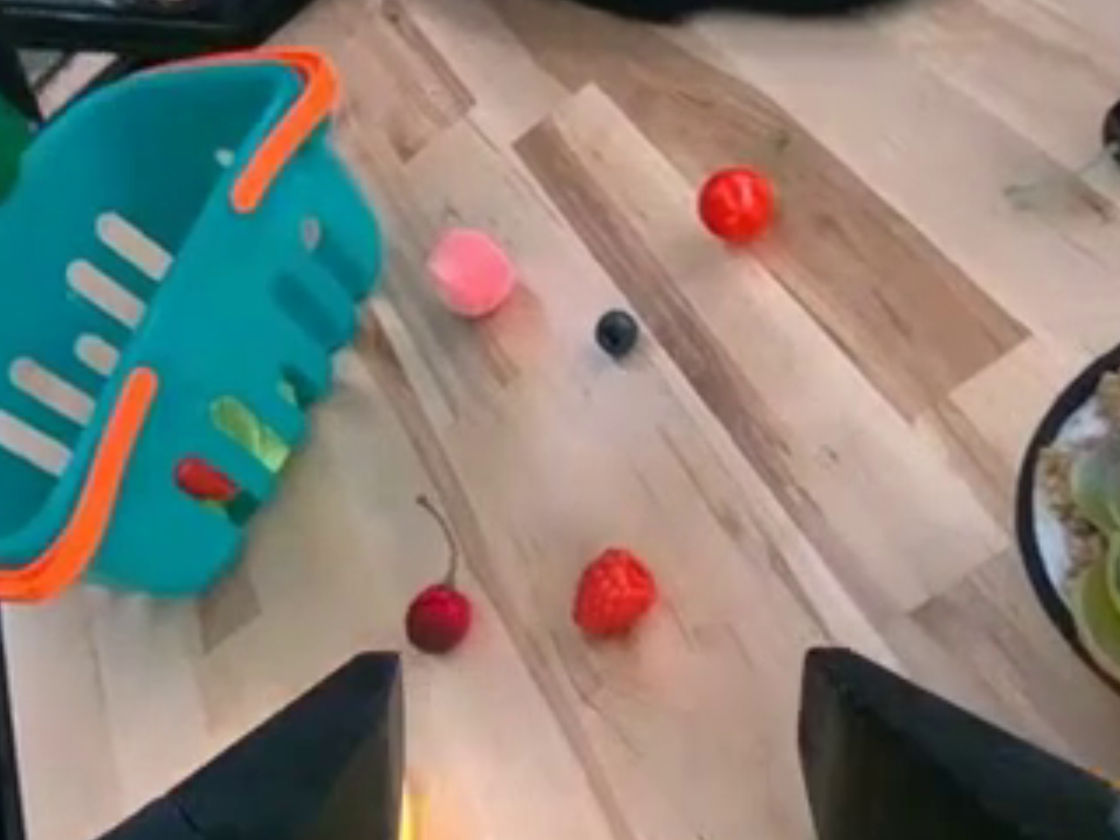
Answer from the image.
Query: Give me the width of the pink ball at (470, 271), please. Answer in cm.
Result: 4
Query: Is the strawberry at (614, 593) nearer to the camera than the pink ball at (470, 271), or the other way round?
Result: strawberry
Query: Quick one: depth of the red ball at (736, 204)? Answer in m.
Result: 0.39
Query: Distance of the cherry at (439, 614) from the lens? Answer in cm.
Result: 38
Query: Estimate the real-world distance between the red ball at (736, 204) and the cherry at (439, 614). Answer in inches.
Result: 7
